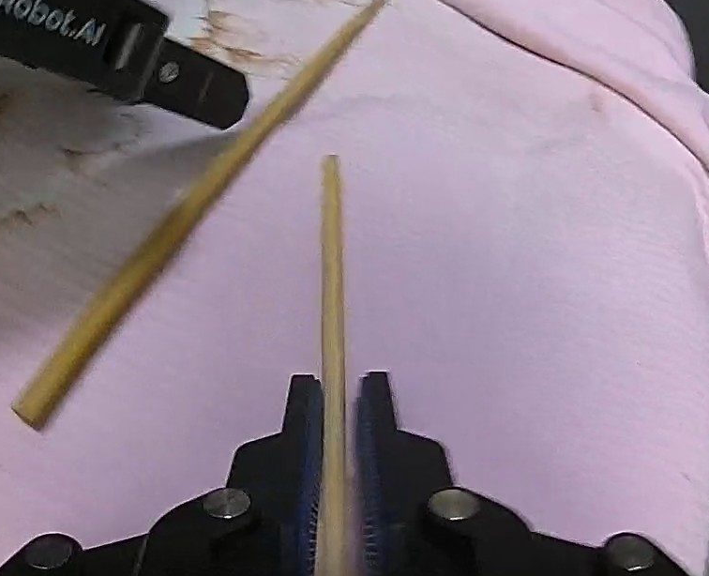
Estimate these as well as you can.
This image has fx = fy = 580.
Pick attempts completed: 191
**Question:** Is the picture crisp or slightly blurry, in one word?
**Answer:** Blurry

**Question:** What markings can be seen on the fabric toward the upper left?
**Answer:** There are irregular brownish marks on the pale fabric there.

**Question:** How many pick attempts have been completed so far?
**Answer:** 191 pick attempts

**Question:** I want to know how far the point at (333, 293) is from the camera. Roughly is fine. Write numbers in words.
**Answer:** One hundred fifty-one millimetres.

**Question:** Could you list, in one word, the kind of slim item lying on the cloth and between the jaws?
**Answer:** Chopsticks

